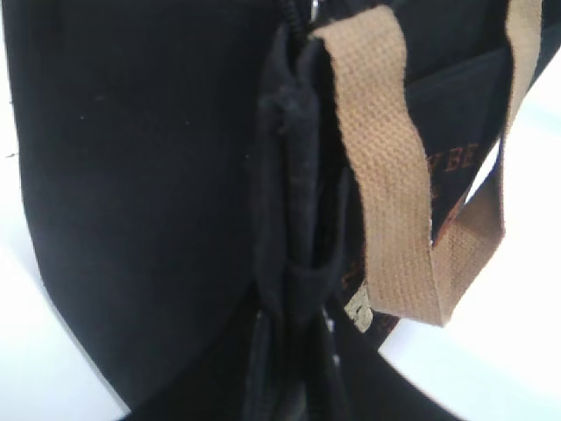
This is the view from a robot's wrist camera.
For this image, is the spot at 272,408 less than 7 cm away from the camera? No
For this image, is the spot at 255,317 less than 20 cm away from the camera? Yes
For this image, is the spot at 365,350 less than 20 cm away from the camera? Yes
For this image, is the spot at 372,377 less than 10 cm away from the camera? Yes
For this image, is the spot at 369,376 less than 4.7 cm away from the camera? No
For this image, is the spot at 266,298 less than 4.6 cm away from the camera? No
